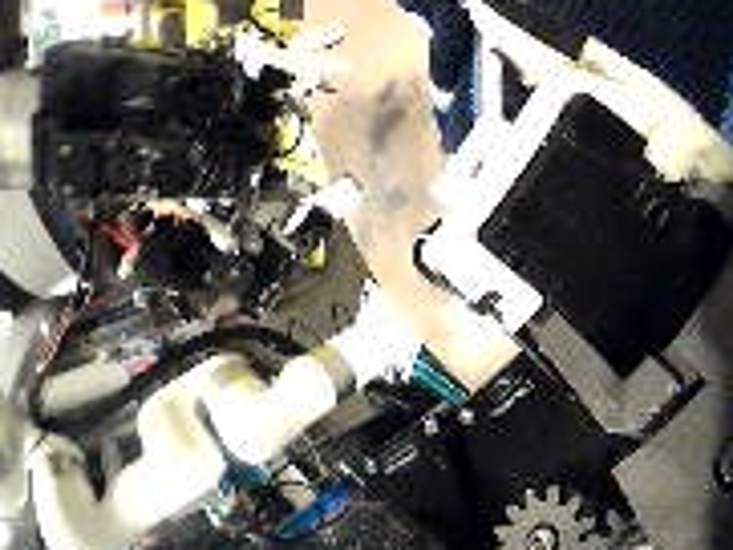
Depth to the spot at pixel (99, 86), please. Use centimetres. about 9 centimetres
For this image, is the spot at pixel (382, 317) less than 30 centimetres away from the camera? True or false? false
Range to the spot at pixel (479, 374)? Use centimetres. about 37 centimetres
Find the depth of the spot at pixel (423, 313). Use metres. about 0.41 metres
